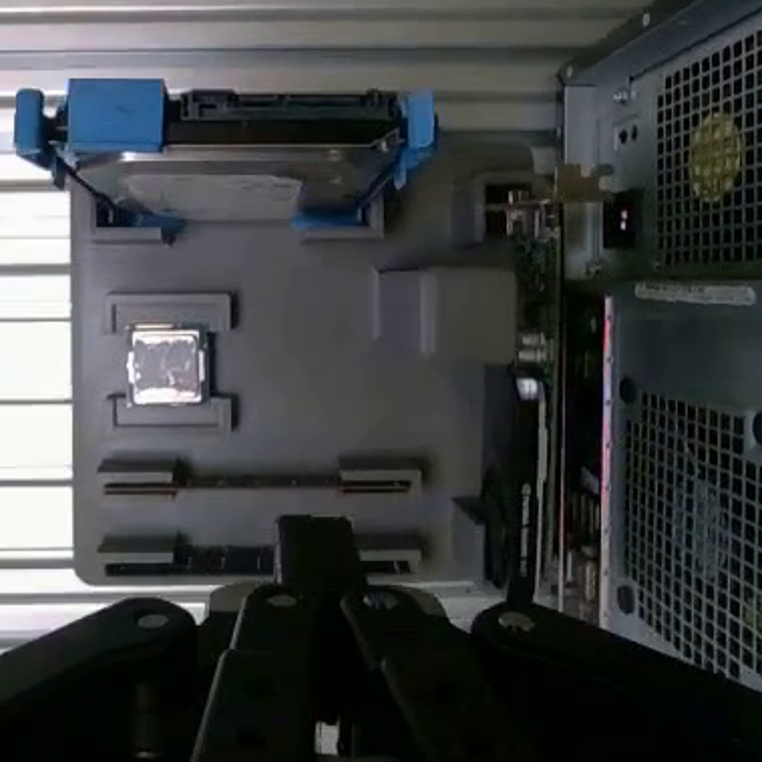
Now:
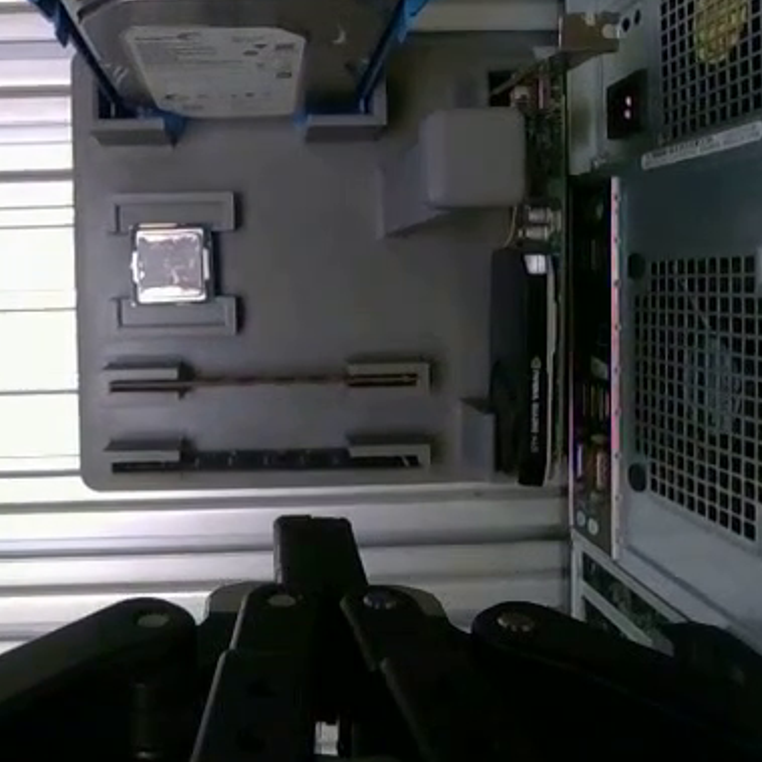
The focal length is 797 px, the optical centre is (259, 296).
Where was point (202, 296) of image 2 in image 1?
[197, 398]
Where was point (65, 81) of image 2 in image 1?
hidden
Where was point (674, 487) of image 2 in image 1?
[661, 621]
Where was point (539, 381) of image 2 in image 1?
[529, 506]
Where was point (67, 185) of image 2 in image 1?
[64, 280]
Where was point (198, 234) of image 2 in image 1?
[193, 336]
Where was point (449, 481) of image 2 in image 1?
[440, 579]
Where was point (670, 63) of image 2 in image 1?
[665, 189]
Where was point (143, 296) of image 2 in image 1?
[139, 397]
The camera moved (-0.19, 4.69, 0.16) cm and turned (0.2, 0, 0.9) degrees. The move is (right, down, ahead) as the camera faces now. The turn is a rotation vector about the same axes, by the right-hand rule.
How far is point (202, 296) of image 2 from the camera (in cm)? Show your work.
In image 1: (197, 398)
Lens distortion: small
Without the rotation = (197, 398) rotated by (-0.2, 0, -0.9) degrees = (199, 402)
Shift in y = 402 - 296 = 106 px
Pixels from centre = 402 - 296 = 106 px
Depth = (focal length · move down - pixels from centre · move ahead) / shift = (797 · 4.69 - 106 · 0.16) / 106 = (3737.93 - 16.96) / 106 = 3720.97 / 106 = 35.1 cm
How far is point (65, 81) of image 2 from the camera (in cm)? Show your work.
In image 1: hidden, so can't triangulate
Depth by eye ≈ 37.2 cm
